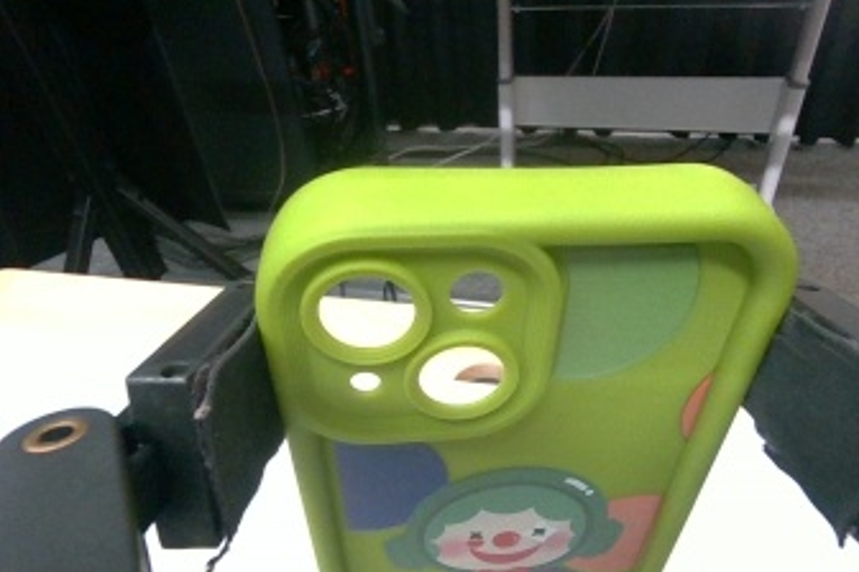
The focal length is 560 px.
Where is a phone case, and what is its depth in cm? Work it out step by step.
Pixel: (507, 425)
Edges: (275, 374), (756, 370)
Apparent span = √((756 − 275)² + (374 − 370)²) = 481 px
Actual span ≈ 7.1 cm
Depth = focal length × actual span ÷ apparent span = 560 × 7.1 ÷ 481 = 8.3 cm
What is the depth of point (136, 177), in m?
1.456
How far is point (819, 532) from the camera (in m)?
0.298
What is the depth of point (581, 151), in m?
2.012
